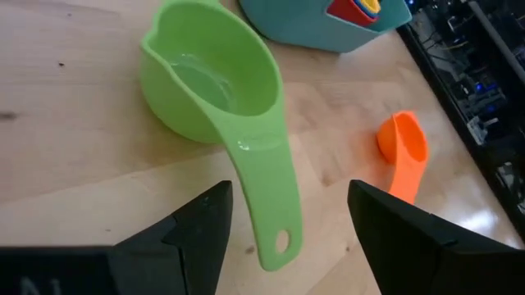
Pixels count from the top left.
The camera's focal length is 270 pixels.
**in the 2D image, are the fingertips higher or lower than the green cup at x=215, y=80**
lower

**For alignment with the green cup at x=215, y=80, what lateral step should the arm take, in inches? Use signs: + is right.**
-1.6

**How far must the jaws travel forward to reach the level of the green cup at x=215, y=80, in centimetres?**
7.1

